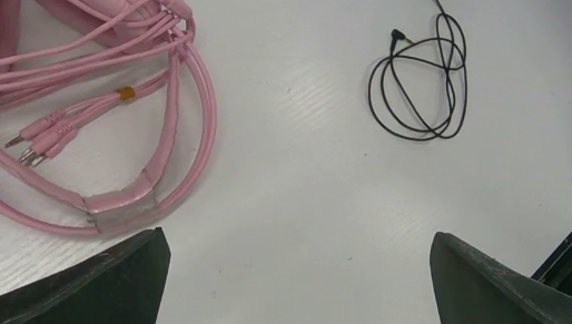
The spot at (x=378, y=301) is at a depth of 43 cm.
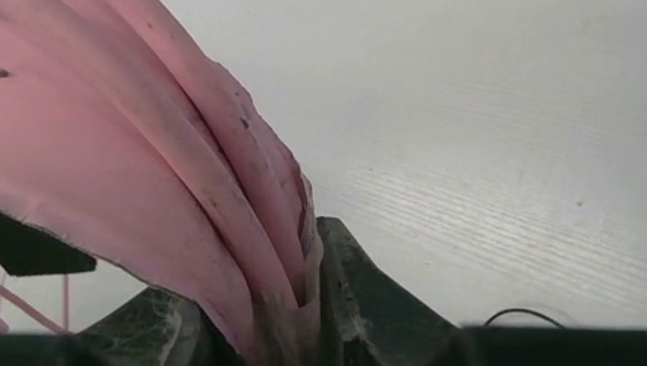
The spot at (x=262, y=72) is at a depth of 59 cm.
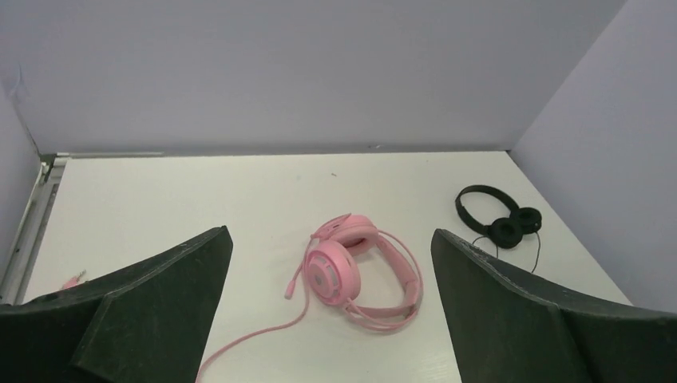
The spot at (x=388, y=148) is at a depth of 92 cm.
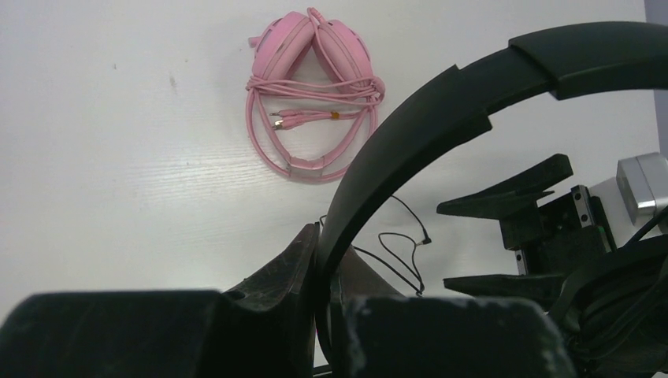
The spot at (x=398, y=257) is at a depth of 53 cm.
